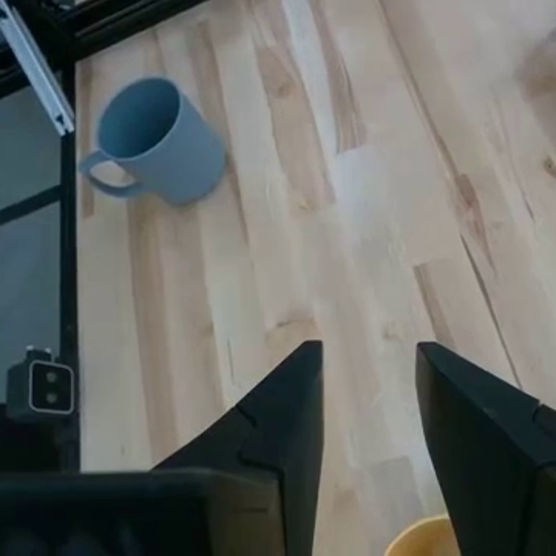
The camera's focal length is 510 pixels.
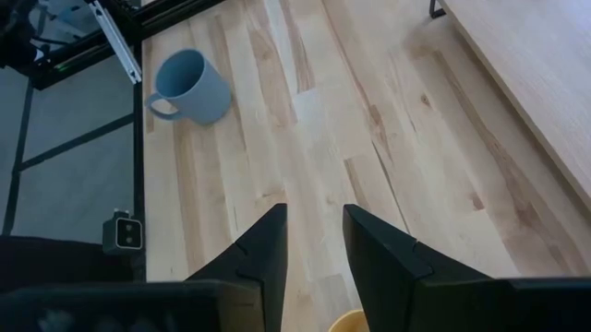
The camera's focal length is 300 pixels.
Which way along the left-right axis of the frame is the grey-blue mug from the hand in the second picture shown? left
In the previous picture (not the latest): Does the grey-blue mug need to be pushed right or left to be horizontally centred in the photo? right
